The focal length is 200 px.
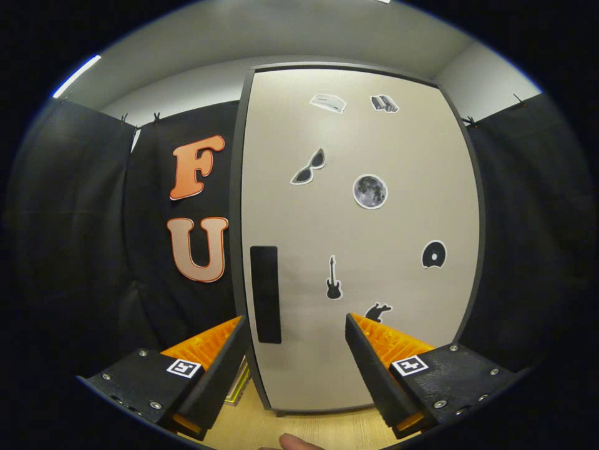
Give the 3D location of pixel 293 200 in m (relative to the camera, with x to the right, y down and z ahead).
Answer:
(-0.007, -0.034, 0.246)

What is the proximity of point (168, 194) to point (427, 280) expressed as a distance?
3.075 ft

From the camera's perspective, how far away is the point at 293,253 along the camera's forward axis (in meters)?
0.245

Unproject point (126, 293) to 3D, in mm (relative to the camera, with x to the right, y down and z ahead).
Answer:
(-783, 345, 627)

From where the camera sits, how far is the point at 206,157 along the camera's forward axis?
2.476ft

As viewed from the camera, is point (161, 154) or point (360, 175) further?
point (161, 154)

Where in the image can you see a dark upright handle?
(264, 293)

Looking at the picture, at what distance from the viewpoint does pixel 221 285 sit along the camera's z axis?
2.331ft

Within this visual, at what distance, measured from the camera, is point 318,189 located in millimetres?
244

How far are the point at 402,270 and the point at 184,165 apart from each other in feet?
2.961

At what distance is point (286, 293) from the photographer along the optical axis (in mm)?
245

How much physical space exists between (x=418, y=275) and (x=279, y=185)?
225mm

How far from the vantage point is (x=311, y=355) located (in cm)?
24.2

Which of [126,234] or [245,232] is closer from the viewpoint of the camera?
[245,232]

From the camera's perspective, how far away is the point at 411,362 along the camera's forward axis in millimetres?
62

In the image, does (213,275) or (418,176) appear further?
(213,275)

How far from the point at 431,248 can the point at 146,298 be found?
104.8 cm

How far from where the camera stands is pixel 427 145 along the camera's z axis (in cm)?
23.3

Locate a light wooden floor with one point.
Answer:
(301, 425)
